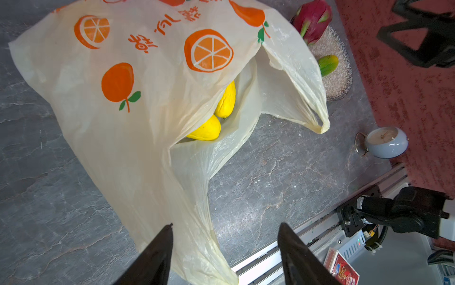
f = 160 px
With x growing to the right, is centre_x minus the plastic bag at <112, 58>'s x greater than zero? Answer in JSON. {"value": "yes"}
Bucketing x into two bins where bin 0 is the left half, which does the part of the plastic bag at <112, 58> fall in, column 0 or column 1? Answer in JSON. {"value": "column 0"}
